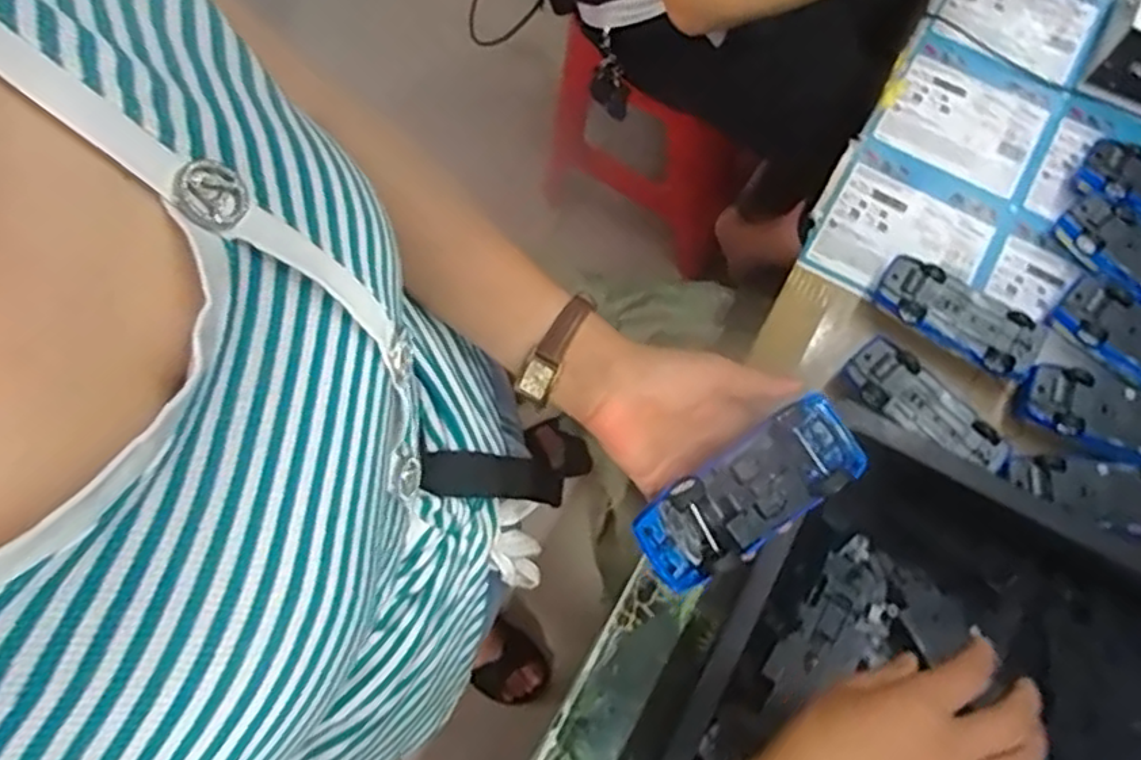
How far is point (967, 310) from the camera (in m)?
0.632
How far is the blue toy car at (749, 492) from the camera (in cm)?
44.4
